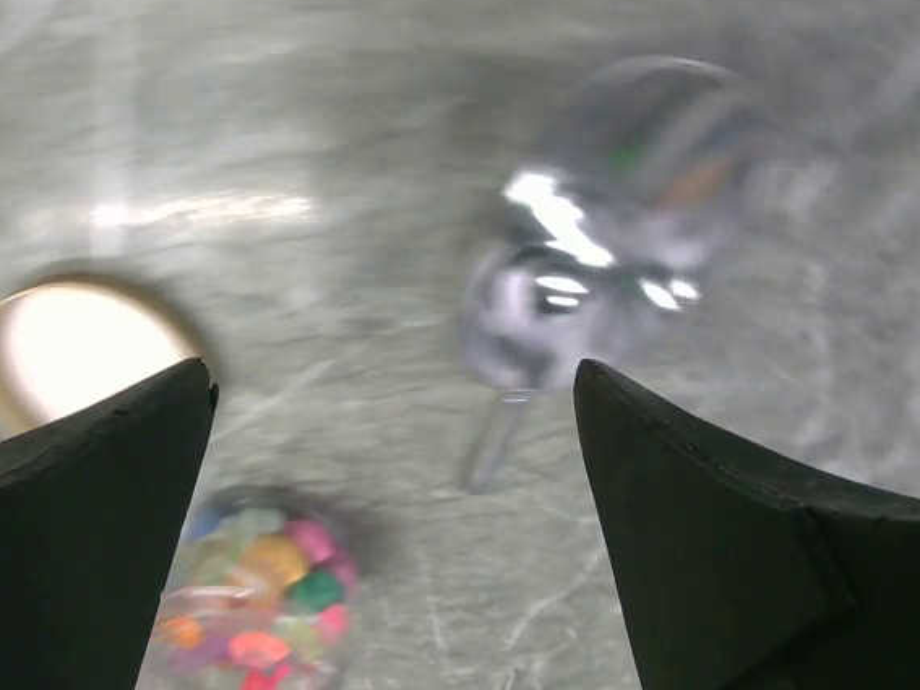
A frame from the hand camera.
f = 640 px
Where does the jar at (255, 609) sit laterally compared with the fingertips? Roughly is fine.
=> The arm's lateral step to align the jaws with the jar at (255, 609) is 5 cm to the left.
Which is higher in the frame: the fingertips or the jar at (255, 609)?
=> In the frame, the fingertips appear higher than the jar at (255, 609).
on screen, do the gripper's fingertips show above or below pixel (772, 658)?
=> The gripper's fingertips appear above pixel (772, 658) in the camera image.
